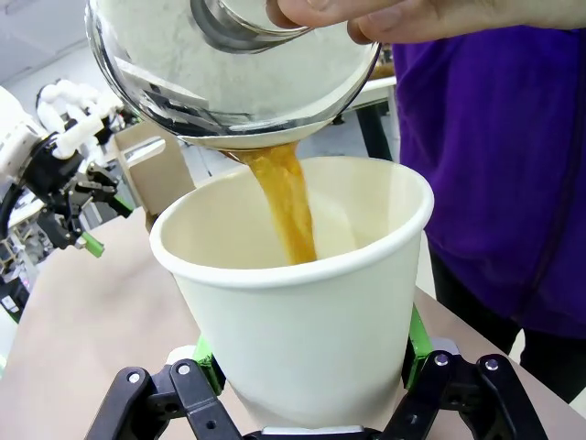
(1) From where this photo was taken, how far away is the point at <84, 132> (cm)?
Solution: 35 cm
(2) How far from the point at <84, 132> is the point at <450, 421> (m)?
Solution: 0.48 m
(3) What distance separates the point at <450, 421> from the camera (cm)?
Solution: 20 cm
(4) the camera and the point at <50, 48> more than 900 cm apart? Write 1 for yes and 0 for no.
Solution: 0
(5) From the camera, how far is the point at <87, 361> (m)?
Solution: 0.35 m
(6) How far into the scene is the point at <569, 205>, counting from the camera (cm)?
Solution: 19 cm
